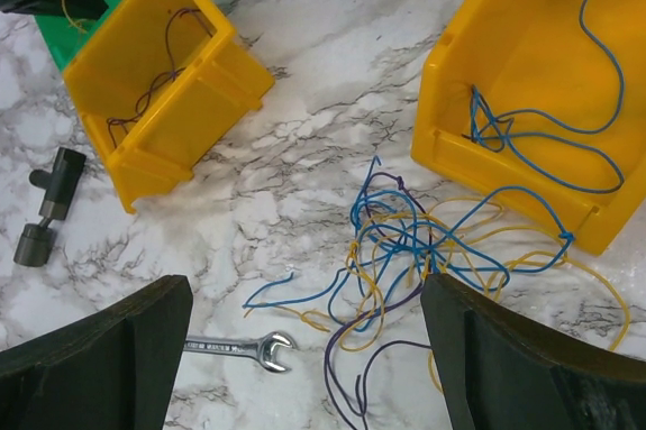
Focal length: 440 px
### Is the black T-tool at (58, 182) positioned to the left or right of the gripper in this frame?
Left

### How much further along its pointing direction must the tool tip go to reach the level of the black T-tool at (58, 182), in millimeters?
248mm

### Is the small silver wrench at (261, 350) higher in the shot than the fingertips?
No

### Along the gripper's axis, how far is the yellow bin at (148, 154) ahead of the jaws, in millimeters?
182mm

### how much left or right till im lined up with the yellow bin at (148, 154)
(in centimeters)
12.7cm to the left

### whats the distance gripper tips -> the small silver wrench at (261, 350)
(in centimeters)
19.6cm

